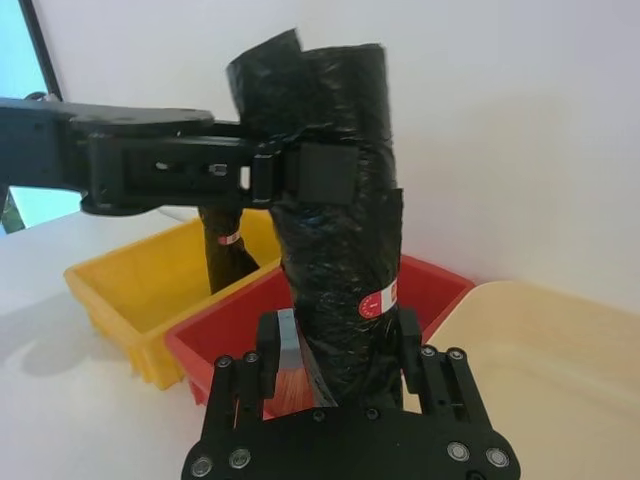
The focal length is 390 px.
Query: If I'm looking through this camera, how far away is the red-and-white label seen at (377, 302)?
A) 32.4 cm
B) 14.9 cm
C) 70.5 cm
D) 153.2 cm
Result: B
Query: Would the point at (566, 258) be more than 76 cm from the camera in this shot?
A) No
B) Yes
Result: A
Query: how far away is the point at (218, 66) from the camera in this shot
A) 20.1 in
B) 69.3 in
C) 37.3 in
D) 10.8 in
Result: A
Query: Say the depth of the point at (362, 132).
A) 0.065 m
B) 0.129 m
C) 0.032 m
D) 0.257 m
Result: B
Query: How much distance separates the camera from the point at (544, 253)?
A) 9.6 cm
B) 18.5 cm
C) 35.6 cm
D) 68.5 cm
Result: C
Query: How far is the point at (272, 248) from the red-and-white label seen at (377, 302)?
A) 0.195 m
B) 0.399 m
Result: B
